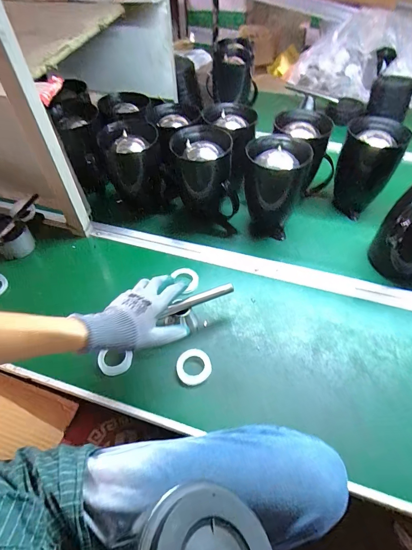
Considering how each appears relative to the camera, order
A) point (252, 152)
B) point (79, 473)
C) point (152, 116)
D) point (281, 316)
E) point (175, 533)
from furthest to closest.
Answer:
point (152, 116) > point (252, 152) > point (281, 316) > point (79, 473) > point (175, 533)

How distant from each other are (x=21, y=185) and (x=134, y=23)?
1.768 feet

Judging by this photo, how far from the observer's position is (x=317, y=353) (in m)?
0.558

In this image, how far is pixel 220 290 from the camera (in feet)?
1.872

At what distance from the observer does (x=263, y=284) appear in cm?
66.1

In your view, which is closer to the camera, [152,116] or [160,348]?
[160,348]

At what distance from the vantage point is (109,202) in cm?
82.3

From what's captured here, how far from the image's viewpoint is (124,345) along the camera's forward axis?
1.401 ft

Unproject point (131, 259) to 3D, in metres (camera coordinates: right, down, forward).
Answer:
(-0.173, -0.037, 0.731)

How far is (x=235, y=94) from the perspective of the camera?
1045 mm

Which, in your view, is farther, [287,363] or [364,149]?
[364,149]

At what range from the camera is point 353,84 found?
1645 millimetres

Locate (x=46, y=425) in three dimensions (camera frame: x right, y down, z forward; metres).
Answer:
(-0.272, 0.257, 0.540)

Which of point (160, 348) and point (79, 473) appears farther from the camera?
point (160, 348)

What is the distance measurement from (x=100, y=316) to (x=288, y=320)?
34.3cm

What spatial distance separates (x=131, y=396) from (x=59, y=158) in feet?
1.483

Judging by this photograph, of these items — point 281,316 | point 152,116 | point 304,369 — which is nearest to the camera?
point 304,369

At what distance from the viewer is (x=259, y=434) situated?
0.386m

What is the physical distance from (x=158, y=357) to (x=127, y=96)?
0.656 metres

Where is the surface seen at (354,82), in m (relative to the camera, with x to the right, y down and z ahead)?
(0.774, -0.998, 1.643)

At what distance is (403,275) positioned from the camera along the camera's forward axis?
650 millimetres

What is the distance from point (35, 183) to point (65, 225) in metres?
0.111

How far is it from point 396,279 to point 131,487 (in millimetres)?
616
